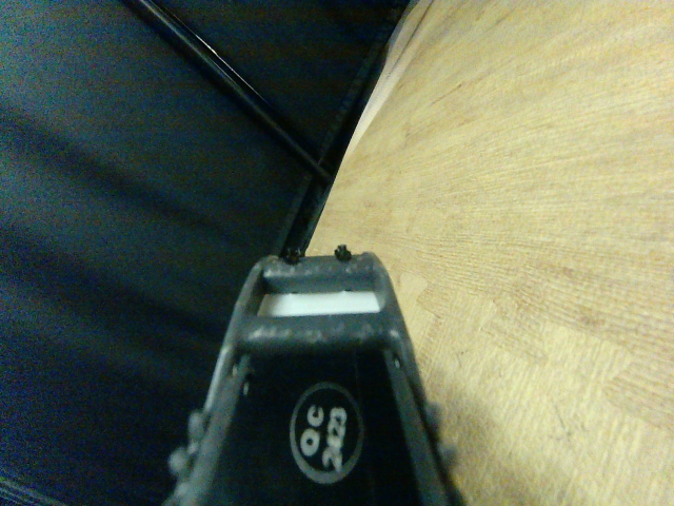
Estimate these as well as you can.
Any idea how far the surface at x=350, y=92 is from the surface at x=238, y=137? Report lengths in inches. Tell me briefly.
Around 14.1 inches.
How distant is the surface at x=576, y=169 from the surface at x=597, y=463? Report lengths in inches. Tell me briefly.
About 5.9 inches, straight-line.
How far is the surface at x=268, y=67 from me, looking through this camera? Report lengths in inches. Tell me briefly.
Around 31.3 inches.
If I'm looking through this camera, how far away is the surface at x=483, y=463? Report lengths in inches. Tell me briefly.
It's 5.7 inches away.
Estimate depth: the surface at x=161, y=295. Report lengths in inches. Tell me briefly.
It's about 27.0 inches away.
Determine whether the surface at x=350, y=92 is positioned at a distance of less than 50 inches from the camera.
Yes.
